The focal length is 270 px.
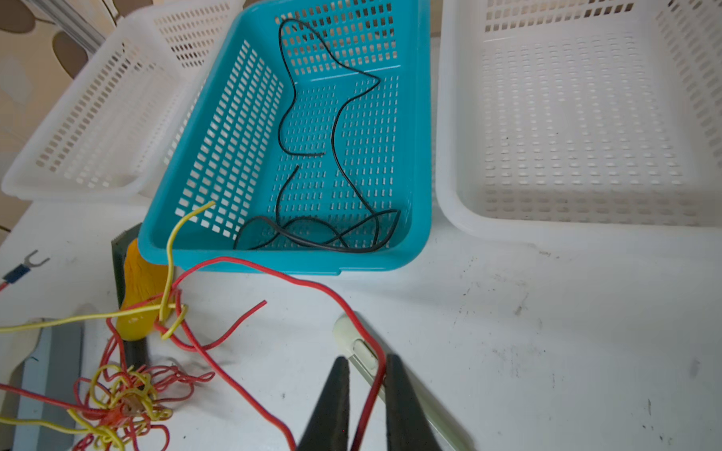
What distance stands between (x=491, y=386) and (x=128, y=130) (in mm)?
626

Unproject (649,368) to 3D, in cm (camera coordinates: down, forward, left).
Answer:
(10.2, 20.1, -22.0)

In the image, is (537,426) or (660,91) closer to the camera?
(537,426)

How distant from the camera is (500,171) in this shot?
28.6 cm

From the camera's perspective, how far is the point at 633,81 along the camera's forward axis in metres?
0.284

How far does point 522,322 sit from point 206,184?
343 millimetres

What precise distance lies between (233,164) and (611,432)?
1.393ft

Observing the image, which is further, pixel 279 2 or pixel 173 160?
pixel 279 2

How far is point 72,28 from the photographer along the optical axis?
22.72 inches

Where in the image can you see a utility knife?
(348, 328)

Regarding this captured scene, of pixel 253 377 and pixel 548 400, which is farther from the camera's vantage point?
pixel 253 377

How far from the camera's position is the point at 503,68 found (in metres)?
0.336

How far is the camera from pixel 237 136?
34.2 cm

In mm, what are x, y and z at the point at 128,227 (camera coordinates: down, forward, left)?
(3, 416, 352)

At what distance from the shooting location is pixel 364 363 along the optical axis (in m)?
0.242

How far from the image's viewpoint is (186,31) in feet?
1.549

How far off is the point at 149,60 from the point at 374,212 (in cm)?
52.1

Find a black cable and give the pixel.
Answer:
(335,130)

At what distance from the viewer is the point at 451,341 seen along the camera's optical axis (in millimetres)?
244
